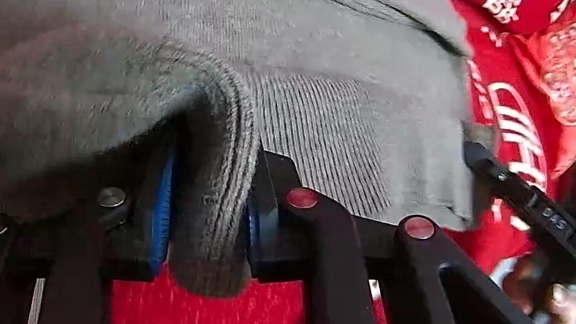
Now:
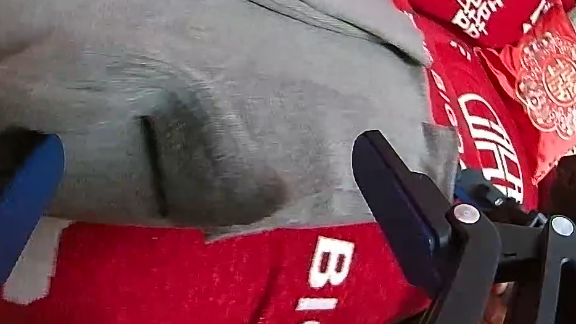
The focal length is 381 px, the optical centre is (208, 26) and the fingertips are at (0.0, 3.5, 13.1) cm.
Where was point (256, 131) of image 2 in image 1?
[304, 144]
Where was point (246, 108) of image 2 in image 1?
[294, 116]
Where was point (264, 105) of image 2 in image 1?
[314, 112]
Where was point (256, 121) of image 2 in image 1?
[305, 131]
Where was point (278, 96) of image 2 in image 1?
[330, 101]
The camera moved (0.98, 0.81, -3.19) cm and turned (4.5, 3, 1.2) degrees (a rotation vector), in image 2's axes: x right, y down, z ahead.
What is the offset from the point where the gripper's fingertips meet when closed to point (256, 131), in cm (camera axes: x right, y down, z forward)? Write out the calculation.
Same point in image 1: (304, 144)
Lens distortion: small
With the camera's turn undone = (304, 144) rotated by (-4.5, -3, -1.2) degrees = (288, 174)
Disparity in y = 174 - 131 = 43 px
Pixels from centre = 174 - 26 = 148 px
Depth = (focal length * move down - pixels from centre * move ahead) / disparity = (381 * 0.81 - 148 * (-3.19)) / 43 = (308.61 - (-472.12)) / 43 = 780.73 / 43 = 18.2 cm
Right of the camera: about 2.4 cm
Down from the camera: about 5.2 cm
From the fingertips = (right, down, depth) - fingertips = (2.4, 5.2, 18.2) - (0.0, 3.5, 13.1) = (2.4, 1.7, 5.1) cm
Between the fingers? no
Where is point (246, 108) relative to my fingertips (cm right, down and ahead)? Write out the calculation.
Same point in image 1: (294, 116)
Lens distortion: small
With the camera's turn undone = (294, 116) rotated by (-4.5, -3, -1.2) degrees = (277, 145)
Disparity in y = 145 - 108 = 37 px
Pixels from centre = 145 - 26 = 119 px
Depth = (focal length * move down - pixels from centre * move ahead) / disparity = (381 * 0.81 - 119 * (-3.19)) / 37 = (308.61 - (-379.61)) / 37 = 688.22 / 37 = 18.6 cm
Right of the camera = (x - centre x) * depth / focal length = (246 - 208) * 18.6 / 381 = 1.9 cm
Down from the camera = (y - centre y) * depth / focal length = (108 - 26) * 18.6 / 381 = 4.0 cm
From the fingertips = (right, down, depth) - fingertips = (1.9, 4.0, 18.6) - (0.0, 3.5, 13.1) = (1.9, 0.5, 5.5) cm
Between the fingers? no
